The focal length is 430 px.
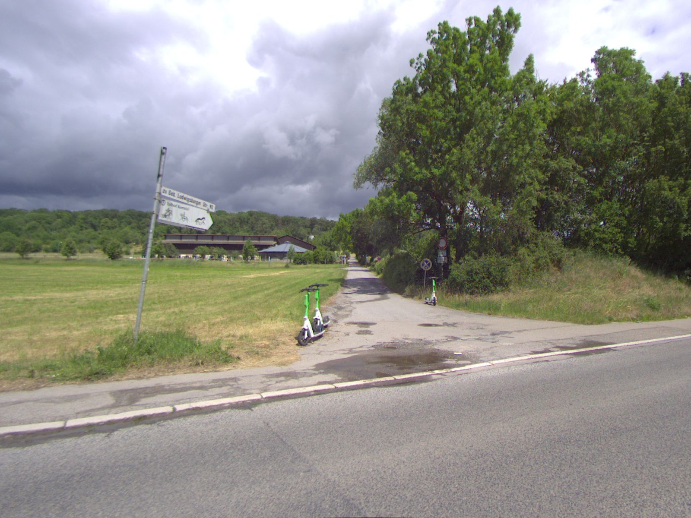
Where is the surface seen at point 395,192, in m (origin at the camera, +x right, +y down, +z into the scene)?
(2.83, -3.58, 23.73)

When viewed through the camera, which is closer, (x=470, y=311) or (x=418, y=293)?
(x=470, y=311)

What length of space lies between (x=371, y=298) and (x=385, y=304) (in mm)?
2857

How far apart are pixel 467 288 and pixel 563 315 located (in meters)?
4.97

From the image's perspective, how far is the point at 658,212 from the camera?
18.0 m

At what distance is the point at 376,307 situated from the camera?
50.5 feet

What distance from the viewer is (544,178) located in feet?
66.0

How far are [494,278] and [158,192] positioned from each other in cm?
1329

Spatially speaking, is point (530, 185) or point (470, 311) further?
point (530, 185)

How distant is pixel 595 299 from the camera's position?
13.3m

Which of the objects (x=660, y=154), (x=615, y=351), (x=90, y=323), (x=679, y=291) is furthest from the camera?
(x=660, y=154)

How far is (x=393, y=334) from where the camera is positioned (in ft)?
32.9

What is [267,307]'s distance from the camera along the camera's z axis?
1509 centimetres

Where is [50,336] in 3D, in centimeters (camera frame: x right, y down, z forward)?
(-603, 154, 912)

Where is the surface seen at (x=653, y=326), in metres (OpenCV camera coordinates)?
(8.39, 1.76, 11.08)

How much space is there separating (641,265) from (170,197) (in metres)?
20.1

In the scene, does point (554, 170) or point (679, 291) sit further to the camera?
point (554, 170)

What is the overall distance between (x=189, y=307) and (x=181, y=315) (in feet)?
7.25

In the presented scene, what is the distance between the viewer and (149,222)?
734 cm

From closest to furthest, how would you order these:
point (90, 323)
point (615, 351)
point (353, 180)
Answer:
point (615, 351), point (90, 323), point (353, 180)

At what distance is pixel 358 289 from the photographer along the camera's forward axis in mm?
25479

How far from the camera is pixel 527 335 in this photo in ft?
31.5

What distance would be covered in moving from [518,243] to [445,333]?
10.7 meters
